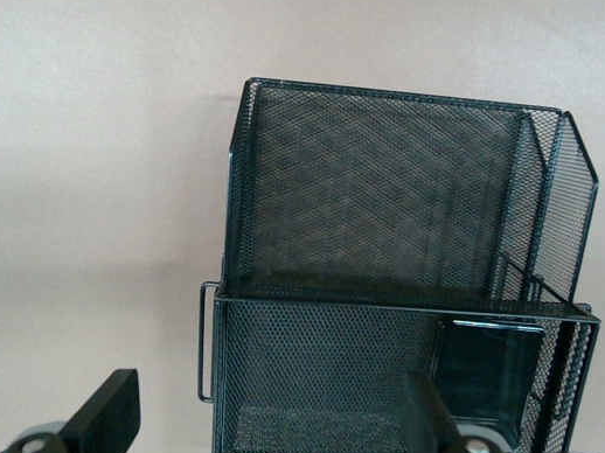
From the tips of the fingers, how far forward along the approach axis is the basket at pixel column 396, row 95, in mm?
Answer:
The basket at pixel column 396, row 95: 221 mm.
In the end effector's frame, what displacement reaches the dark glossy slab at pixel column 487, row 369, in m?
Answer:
You'd move 0.138 m to the right, 0.061 m down and 0.140 m forward.
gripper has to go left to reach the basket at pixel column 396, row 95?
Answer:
no
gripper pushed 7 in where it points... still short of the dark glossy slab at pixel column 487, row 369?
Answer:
no
